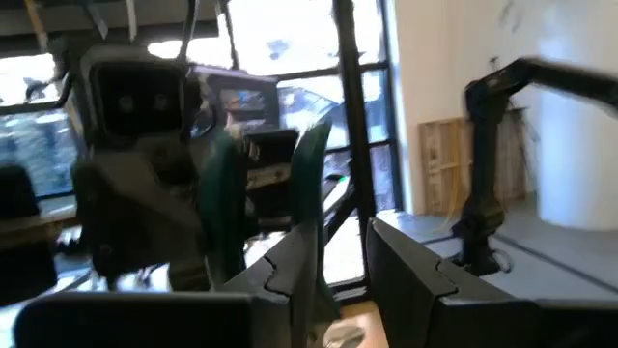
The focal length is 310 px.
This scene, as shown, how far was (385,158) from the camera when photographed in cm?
363.3

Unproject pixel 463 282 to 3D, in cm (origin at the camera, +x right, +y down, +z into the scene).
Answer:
(3.1, 2.1, 6.2)

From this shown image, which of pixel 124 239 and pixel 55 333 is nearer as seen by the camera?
pixel 55 333

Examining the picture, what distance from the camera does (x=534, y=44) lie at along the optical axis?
2744mm

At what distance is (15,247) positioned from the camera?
0.137 metres

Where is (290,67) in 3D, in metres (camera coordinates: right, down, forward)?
(-0.227, -1.141, 3.240)

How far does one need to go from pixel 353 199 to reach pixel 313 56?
9.610 feet

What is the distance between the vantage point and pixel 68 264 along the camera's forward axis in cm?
14.9

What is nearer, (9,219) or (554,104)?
(9,219)

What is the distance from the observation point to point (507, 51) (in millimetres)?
2844

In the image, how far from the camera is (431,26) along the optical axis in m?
2.959

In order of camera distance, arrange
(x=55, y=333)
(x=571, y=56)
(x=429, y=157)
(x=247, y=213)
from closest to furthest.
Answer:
(x=55, y=333)
(x=247, y=213)
(x=571, y=56)
(x=429, y=157)

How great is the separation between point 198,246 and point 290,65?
10.945 ft

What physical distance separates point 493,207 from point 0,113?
3939 mm

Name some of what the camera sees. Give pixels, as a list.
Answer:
- green handles (308, 188)

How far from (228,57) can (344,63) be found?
110.48 inches

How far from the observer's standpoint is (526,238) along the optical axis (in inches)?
107.68

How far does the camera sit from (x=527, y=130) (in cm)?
327.2
